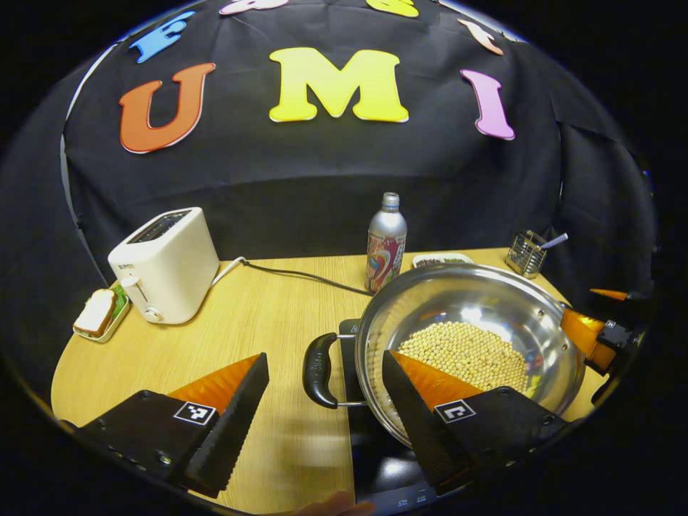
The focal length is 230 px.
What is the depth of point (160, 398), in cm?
6.2
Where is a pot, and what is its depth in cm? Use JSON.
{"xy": [462, 292], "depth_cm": 25.9}
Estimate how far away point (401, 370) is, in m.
0.116
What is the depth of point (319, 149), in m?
0.487
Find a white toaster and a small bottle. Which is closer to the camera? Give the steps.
White toaster: pixel (163, 262), depth ~ 26.7 cm
Small bottle: pixel (389, 223), depth ~ 31.7 cm
Compare the depths: 26.7 < 31.7
Answer: white toaster
